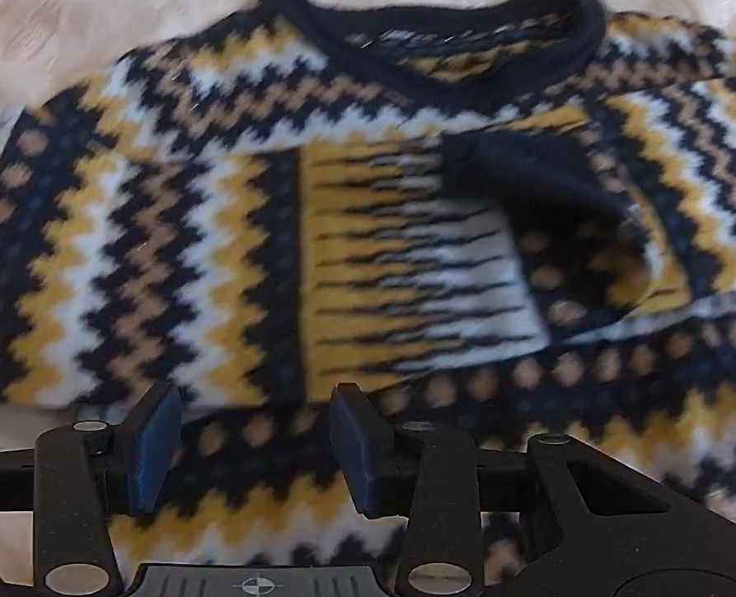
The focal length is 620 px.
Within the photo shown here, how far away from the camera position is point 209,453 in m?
0.215

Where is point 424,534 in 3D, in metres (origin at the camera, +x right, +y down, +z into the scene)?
(0.008, 0.030, 0.074)

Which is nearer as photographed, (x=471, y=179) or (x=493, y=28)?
(x=471, y=179)

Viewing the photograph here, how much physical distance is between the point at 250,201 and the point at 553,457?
194mm

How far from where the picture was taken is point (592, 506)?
9.0cm

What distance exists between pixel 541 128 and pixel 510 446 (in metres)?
0.161

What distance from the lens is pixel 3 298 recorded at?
0.211 meters

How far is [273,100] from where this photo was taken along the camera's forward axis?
29.6cm

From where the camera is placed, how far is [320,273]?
244 mm

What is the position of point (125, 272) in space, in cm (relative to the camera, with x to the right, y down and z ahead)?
(-9.8, -1.0, 23.7)

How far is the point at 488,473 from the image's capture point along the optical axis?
0.097 m

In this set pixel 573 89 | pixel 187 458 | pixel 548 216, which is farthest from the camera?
pixel 573 89

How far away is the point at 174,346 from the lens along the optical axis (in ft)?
0.738

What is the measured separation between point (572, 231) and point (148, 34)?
254 millimetres

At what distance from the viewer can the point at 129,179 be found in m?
0.263

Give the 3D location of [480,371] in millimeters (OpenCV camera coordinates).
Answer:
(44, 28, 231)

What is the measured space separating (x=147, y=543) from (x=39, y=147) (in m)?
0.177

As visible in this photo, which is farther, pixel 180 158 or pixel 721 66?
pixel 721 66

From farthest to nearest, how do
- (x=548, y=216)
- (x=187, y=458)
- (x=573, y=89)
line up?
(x=573, y=89), (x=548, y=216), (x=187, y=458)

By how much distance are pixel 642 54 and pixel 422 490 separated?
1.080 ft

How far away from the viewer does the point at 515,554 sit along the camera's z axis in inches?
7.25

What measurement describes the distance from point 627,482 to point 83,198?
24.0 cm

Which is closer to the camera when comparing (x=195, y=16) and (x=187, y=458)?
(x=187, y=458)
